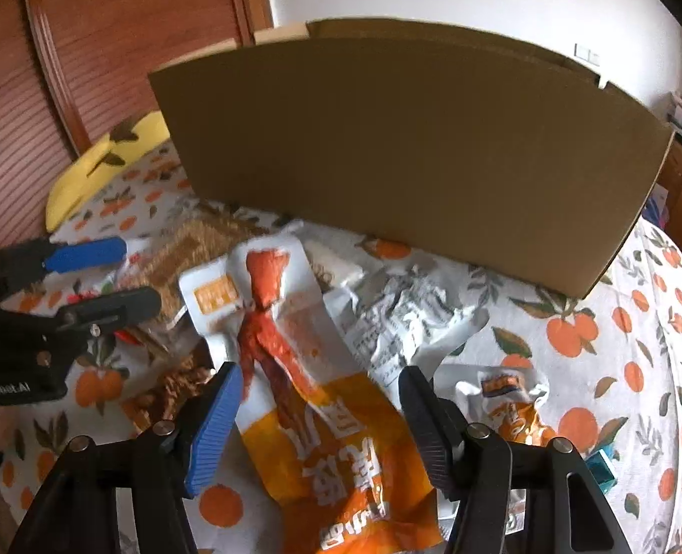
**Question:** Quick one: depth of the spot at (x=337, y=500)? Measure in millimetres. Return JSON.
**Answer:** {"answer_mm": 86}

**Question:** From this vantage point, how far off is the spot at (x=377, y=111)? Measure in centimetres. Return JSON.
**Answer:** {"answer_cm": 12.4}

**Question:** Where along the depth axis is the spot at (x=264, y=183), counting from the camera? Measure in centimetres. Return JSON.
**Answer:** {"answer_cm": 19.4}

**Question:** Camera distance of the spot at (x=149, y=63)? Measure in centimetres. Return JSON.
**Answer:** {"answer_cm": 55.5}

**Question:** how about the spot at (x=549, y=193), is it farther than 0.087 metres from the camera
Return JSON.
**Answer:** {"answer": true}

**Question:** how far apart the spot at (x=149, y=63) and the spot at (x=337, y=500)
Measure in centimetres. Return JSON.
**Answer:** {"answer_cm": 95.3}

